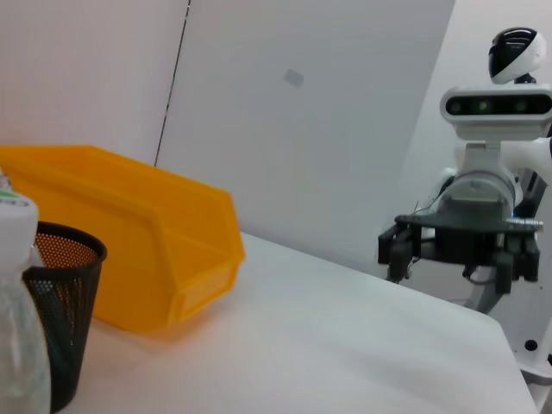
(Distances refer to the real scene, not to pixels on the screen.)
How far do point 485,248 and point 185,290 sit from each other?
243mm

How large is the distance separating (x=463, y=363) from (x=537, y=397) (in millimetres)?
1603

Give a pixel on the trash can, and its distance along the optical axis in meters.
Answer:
(73, 297), 0.327 meters

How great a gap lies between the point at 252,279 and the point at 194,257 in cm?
13.1

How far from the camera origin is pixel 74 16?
613 millimetres

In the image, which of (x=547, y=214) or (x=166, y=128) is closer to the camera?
(x=166, y=128)

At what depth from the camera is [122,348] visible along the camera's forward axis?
0.44 meters

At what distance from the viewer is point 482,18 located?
2263 millimetres

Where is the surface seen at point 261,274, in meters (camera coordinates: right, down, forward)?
(-0.011, 0.087, 0.693)

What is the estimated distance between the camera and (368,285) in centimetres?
76.4

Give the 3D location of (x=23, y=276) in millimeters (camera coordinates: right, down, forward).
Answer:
(-140, 38, 302)

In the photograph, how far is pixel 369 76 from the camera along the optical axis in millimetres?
815

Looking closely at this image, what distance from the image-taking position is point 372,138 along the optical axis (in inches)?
32.62

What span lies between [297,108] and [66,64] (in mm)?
362

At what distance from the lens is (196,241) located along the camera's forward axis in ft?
1.83

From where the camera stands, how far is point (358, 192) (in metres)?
0.85

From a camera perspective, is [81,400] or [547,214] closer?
[81,400]

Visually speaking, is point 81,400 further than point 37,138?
No
